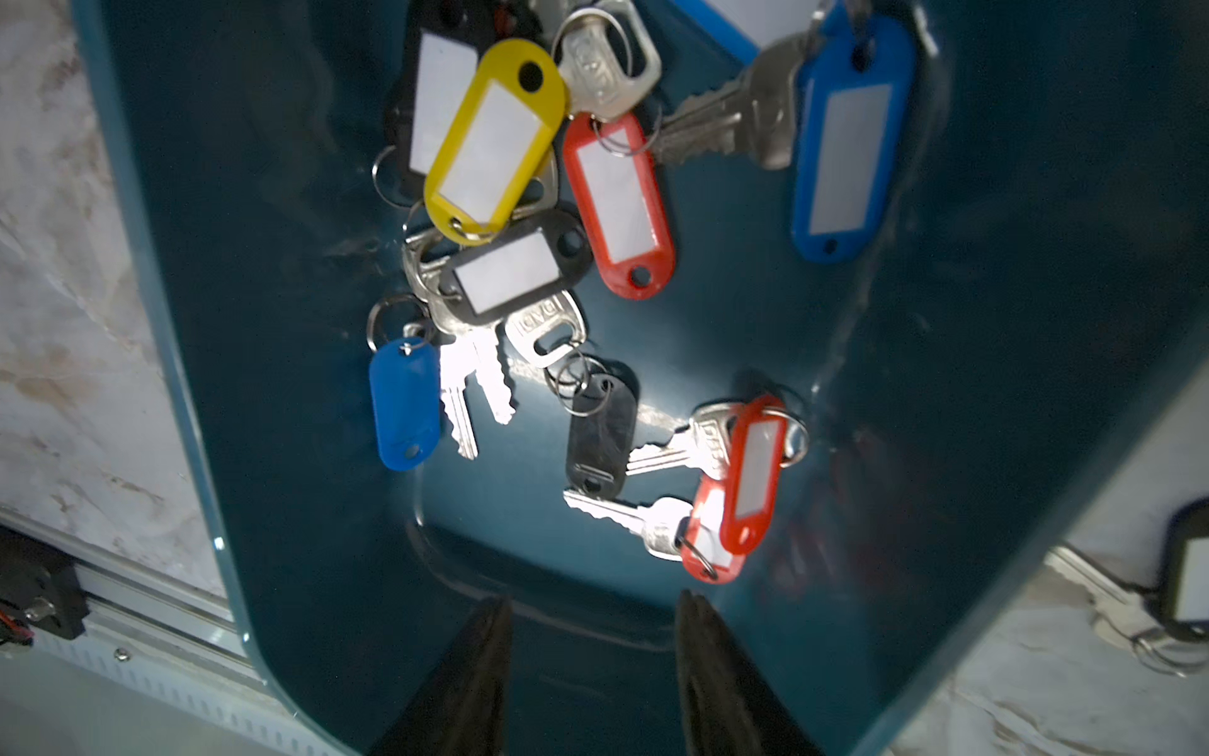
Is the red-tagged key at (614, 187)'s width under 9 millimeters? Reply YES or NO.
Answer: NO
When you look at this photo, can you tell me which of the two, the blue tag at (405, 376) or the red-tagged key at (614, 187), is positioned farther away from the camera that took it?
Answer: The blue tag
how far away is the red key tag at (699, 544) from the camera in this shot
Report lengths in millimetres.
Answer: Approximately 152 millimeters
